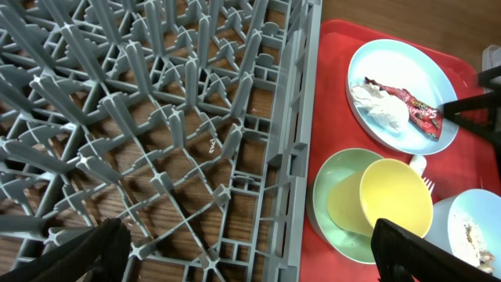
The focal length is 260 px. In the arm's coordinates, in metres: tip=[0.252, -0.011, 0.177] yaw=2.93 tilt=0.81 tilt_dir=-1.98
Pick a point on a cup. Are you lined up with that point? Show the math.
Cup: at (383, 192)
Where the gripper would land if lowered vertically: (213, 230)
Offset right in the picture ≈ 0.178 m
Offset up in the picture ≈ 0.040 m
Picture right, in the arm's axes = (cos(yaw), sin(yaw)) = (cos(2.93), sin(2.93)) = (-0.978, 0.210)
Picture up, in the arm's axes = (-sin(yaw), cos(yaw)) = (-0.210, -0.978)
Move = offset right × picture right + offset up × picture up = 0.178 × (-0.978, 0.210) + 0.040 × (-0.210, -0.978) = (-0.182, -0.002) m
New position = tip + move = (0.252, -0.011) + (-0.182, -0.002) = (0.070, -0.013) m
Length of the move = √((-0.182)² + (-0.002)²) = 0.182 m
Lined up (within 0.02 m)? 0.182 ≥ 0.02, so no
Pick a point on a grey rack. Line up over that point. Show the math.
Grey rack: at (48, 69)
Where the gripper would land if lowered vertically: (213, 230)
Offset right in the picture ≈ -0.185 m
Offset up in the picture ≈ 0.161 m
Picture right, in the arm's axes = (cos(yaw), sin(yaw)) = (cos(2.93), sin(2.93)) = (-0.978, 0.210)
Picture up, in the arm's axes = (-sin(yaw), cos(yaw)) = (-0.210, -0.978)
Move = offset right × picture right + offset up × picture up = -0.185 × (-0.978, 0.210) + 0.161 × (-0.210, -0.978) = (0.147, -0.196) m
New position = tip + move = (0.252, -0.011) + (0.147, -0.196) = (0.399, -0.207) m
Length of the move = √(0.147² + (-0.196)²) = 0.245 m
Lined up already (within 0.02 m)? 0.245 ≥ 0.02, so no
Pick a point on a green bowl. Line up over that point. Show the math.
Green bowl: at (350, 160)
Where the gripper would land if lowered vertically: (213, 230)
Offset right in the picture ≈ 0.157 m
Offset up in the picture ≈ 0.080 m
Picture right, in the arm's axes = (cos(yaw), sin(yaw)) = (cos(2.93), sin(2.93)) = (-0.978, 0.210)
Picture up, in the arm's axes = (-sin(yaw), cos(yaw)) = (-0.210, -0.978)
Move = offset right × picture right + offset up × picture up = 0.157 × (-0.978, 0.210) + 0.080 × (-0.210, -0.978) = (-0.170, -0.045) m
New position = tip + move = (0.252, -0.011) + (-0.170, -0.045) = (0.082, -0.056) m
Length of the move = √((-0.170)² + (-0.045)²) = 0.176 m
Lined up already (within 0.02 m)? 0.176 ≥ 0.02, so no
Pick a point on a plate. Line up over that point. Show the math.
Plate: at (388, 61)
Where the gripper would land if lowered vertically: (213, 230)
Offset right in the picture ≈ 0.258 m
Offset up in the picture ≈ 0.251 m
Picture right, in the arm's axes = (cos(yaw), sin(yaw)) = (cos(2.93), sin(2.93)) = (-0.978, 0.210)
Picture up, in the arm's axes = (-sin(yaw), cos(yaw)) = (-0.210, -0.978)
Move = offset right × picture right + offset up × picture up = 0.258 × (-0.978, 0.210) + 0.251 × (-0.210, -0.978) = (-0.305, -0.191) m
New position = tip + move = (0.252, -0.011) + (-0.305, -0.191) = (-0.053, -0.202) m
Length of the move = √((-0.305)² + (-0.191)²) = 0.360 m
Lined up already (within 0.02 m)? 0.360 ≥ 0.02, so no
